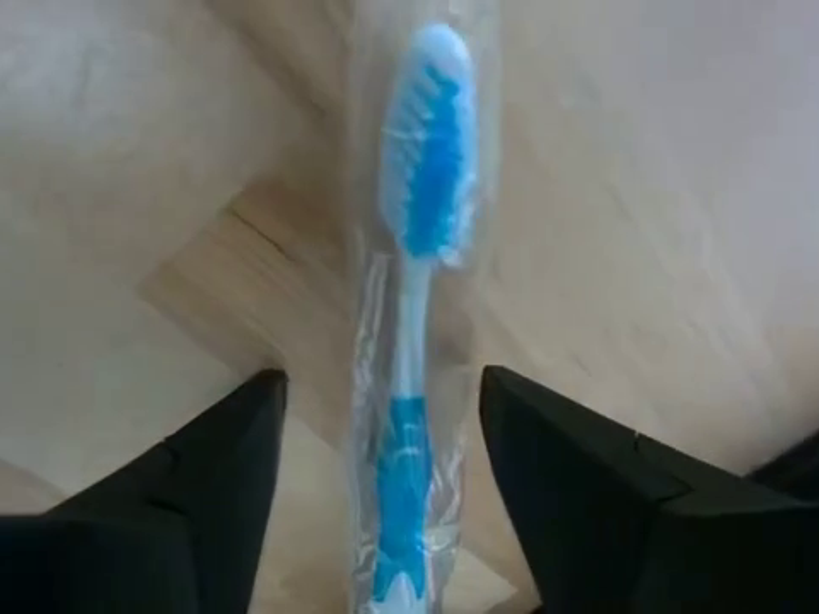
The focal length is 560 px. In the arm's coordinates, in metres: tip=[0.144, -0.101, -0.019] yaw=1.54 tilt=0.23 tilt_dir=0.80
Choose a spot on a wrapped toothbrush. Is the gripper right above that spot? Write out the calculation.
Wrapped toothbrush: pixel (412, 324)
Where the gripper would land: (390, 396)
Error right in the image ≈ 0.001 m
Error up in the image ≈ 0.020 m
Image right, in the arm's axes = (cos(yaw), sin(yaw)) = (cos(1.54), sin(1.54)) = (0.031, 1.000)
Image up, in the arm's axes = (-sin(yaw), cos(yaw)) = (-1.000, 0.031)
Move = error right × image right + error up × image up = 0.001 × (0.031, 1.000) + 0.020 × (-1.000, 0.031) = (-0.020, 0.002) m
Goal = tip + move = (0.144, -0.101) + (-0.020, 0.002) = (0.124, -0.099) m
Length of the move = √((-0.020)² + 0.002²) = 0.02010 m
Lined up (within 0.02 m)? 0.02010 ≥ 0.02, so no
